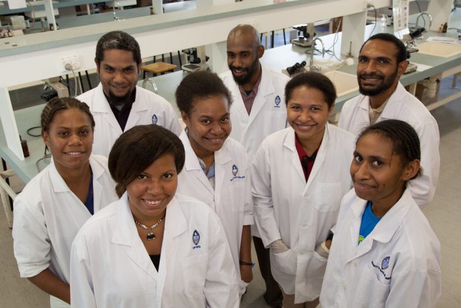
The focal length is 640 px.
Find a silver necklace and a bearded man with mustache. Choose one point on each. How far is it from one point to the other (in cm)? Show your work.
Silver necklace: at (150, 229), depth ~ 195.7 cm
Bearded man with mustache: at (393, 105), depth ~ 255.7 cm
Difference in the image plane ~ 99.3 cm
Depth difference = 255.7 - 195.7 = 60.0 cm
Straight-line distance = sqrt(difference in the image plane**2 + depth difference**2) = sqrt(99.3**2 + 60.0**2) = 116.0 cm
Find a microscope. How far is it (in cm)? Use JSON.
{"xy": [195, 59], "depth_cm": 405.7}
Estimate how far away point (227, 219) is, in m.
2.314
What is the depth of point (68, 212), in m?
2.122
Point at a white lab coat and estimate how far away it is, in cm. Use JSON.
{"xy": [299, 204], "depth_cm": 232.3}
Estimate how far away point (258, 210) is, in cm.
244.9
